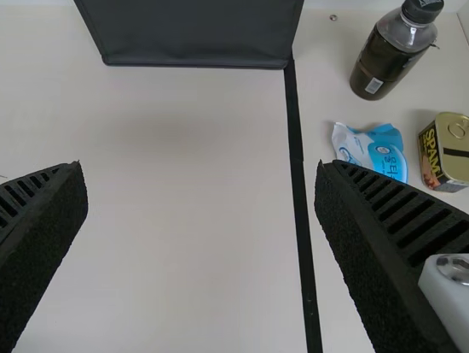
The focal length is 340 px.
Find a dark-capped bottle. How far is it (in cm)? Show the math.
Pixel: (385, 55)
Endpoints: (376, 23), (416, 63)
Span in the image = sqrt((416 - 376)^2 + (63 - 23)^2) = 57 px
Real span ≈ 7.3 cm
Distance = focal length * real span / span in the image = 340 * 7.3 / 57 = 43.5 cm
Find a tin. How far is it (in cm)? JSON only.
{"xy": [455, 154], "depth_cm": 42.7}
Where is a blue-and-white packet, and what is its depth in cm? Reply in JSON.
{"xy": [379, 150], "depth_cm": 41.2}
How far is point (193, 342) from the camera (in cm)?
37.6
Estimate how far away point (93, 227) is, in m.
0.428
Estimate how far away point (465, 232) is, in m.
0.074
